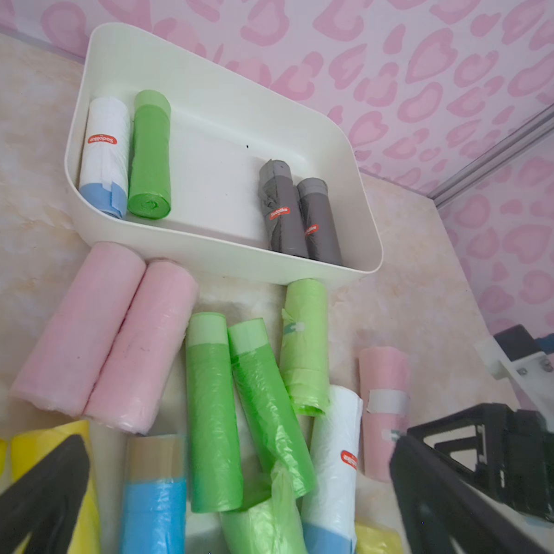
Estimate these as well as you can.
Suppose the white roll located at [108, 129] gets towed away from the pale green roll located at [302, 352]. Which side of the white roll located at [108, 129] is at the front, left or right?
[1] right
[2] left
2
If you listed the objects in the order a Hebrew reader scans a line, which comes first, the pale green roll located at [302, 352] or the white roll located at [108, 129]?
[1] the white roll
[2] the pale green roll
2
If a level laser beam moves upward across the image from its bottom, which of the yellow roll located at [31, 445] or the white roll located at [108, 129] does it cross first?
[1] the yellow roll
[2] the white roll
1
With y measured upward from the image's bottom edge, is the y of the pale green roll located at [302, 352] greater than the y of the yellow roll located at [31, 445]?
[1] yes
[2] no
1
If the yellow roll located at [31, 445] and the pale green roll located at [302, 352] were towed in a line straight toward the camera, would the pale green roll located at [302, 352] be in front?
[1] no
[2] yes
1
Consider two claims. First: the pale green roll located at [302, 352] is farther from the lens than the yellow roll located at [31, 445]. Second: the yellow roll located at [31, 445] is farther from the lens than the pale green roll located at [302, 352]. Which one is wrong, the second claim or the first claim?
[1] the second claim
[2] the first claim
1
